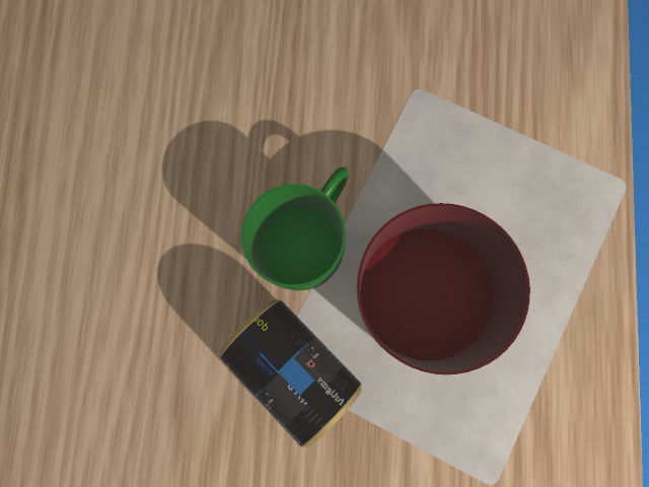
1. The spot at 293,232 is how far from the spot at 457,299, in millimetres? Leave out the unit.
171
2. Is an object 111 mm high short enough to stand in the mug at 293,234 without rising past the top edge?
no
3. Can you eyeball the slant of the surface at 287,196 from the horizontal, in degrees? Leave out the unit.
89
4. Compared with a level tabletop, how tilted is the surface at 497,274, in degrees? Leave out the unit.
86
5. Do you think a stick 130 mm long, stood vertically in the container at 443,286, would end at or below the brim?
no
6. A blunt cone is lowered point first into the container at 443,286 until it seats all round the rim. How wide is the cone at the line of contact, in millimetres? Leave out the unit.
133
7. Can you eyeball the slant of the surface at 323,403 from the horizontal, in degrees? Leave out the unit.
10
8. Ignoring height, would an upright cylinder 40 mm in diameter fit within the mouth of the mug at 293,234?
yes
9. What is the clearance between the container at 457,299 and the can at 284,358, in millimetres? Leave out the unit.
34
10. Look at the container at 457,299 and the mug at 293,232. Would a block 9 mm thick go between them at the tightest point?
yes
